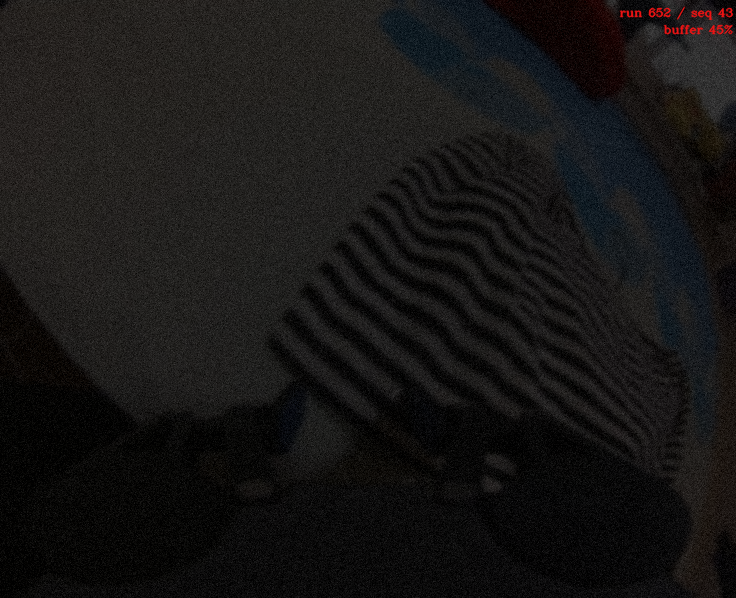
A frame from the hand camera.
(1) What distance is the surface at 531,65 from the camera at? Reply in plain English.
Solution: Relative to the camera, the surface at 531,65 sits at a depth of 46.6 cm.
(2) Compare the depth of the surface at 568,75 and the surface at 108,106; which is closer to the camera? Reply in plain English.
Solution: The nearer to the camera, of the surface at 568,75 and the surface at 108,106, is the surface at 108,106.
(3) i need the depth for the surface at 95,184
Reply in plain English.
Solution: Looking through the camera, the surface at 95,184 is about 14.7 cm away.
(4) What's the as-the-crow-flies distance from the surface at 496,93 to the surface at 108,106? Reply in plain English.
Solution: Measured in 3D, the distance from the surface at 496,93 to the surface at 108,106 is 42.3 cm.
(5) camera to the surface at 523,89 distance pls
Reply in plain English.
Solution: The surface at 523,89 sits 39.7 cm from the camera.
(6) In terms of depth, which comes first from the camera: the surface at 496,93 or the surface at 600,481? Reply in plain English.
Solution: Looking at the surface at 496,93 and the surface at 600,481, the camera sits closer to the surface at 600,481.
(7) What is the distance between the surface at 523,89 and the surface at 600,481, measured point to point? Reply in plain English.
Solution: Going straight from the surface at 523,89 to the surface at 600,481 covers 54.5 cm.
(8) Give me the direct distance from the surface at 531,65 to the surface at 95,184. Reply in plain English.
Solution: From the surface at 531,65 to the surface at 95,184 it is 70.0 cm.
